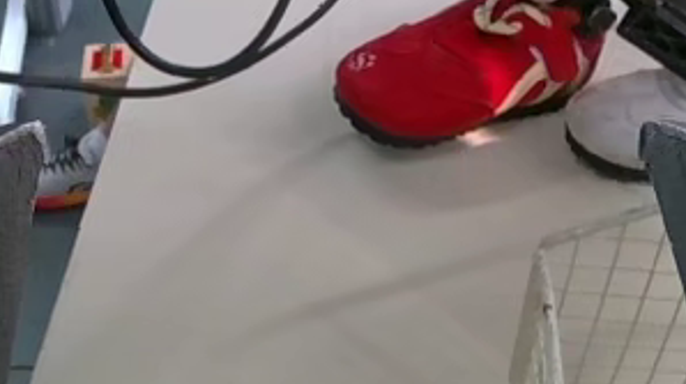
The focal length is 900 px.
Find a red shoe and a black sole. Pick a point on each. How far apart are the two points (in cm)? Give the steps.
Red shoe: pixel (498, 58), depth: about 47.8 cm
Black sole: pixel (558, 104), depth: about 50.9 cm
Offset in the image plane: about 4.8 cm
Depth offset = 50.9 - 47.8 = 3.1 cm
Total distance = sqrt(offset in the image plane^2 + depth offset^2) = sqrt(4.8^2 + 3.1^2) = 5.7 cm
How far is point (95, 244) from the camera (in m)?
0.44
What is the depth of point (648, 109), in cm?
46.1
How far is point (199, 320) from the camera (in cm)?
39.9
